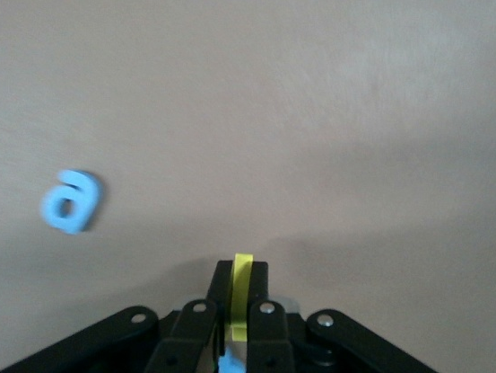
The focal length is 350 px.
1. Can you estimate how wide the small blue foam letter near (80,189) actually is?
Approx. 2.5 cm.
